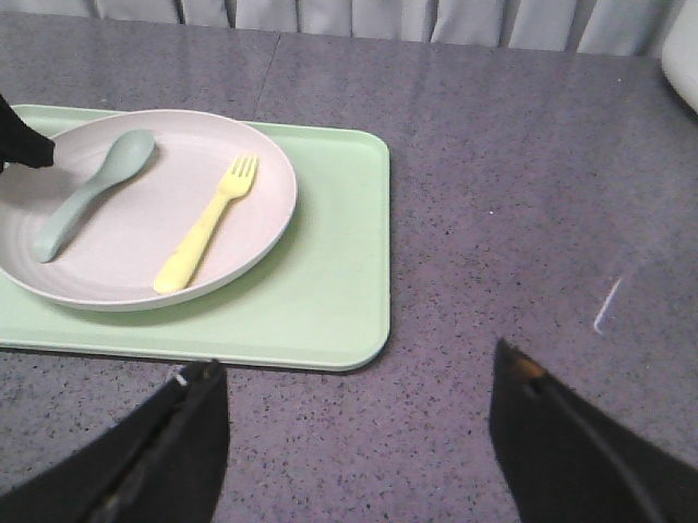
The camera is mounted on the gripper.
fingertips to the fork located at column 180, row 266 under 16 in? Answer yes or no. Yes.
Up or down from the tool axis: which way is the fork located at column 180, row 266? Down.
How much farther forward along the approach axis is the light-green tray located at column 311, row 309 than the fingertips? 233 mm.
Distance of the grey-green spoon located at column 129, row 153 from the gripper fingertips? 404 mm.
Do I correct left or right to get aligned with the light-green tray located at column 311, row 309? Left.
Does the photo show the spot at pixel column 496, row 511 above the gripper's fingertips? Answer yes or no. No.
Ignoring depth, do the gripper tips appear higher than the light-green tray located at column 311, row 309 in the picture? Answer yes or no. No.
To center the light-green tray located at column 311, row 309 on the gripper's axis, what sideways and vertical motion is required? 28 mm to the left; 98 mm down.
